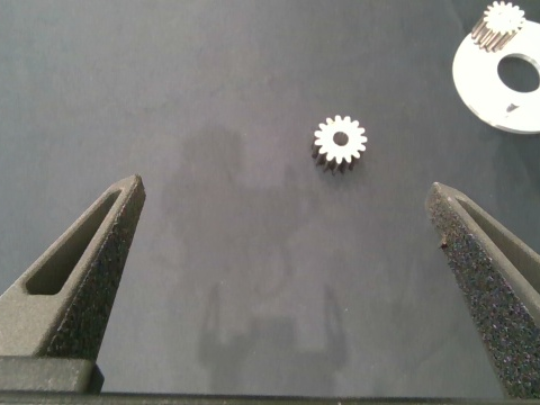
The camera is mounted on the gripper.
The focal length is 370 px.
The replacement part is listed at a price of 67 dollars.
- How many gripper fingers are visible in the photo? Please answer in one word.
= Two
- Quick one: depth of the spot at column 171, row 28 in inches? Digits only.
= 16.7
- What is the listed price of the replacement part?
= 67 dollars
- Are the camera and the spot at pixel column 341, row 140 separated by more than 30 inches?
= no
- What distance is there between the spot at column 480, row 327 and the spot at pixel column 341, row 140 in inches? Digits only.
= 11.4
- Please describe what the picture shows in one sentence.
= A small metallic gear lies on a dark grey surface between the dark fingers of a gripper, with a pale round plate carrying another small gear at the upper right.
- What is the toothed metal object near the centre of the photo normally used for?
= Transmitting rotational motion
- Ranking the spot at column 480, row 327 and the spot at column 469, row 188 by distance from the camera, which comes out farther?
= spot at column 469, row 188
